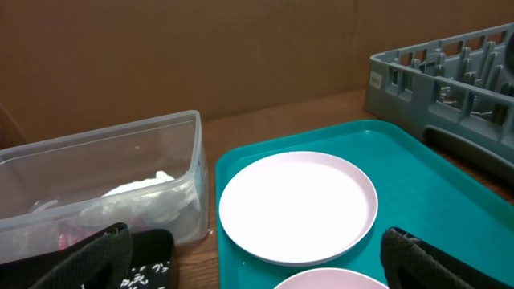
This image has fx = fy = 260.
* **the big white plate at (x=299, y=201) width across:** 0.179 m
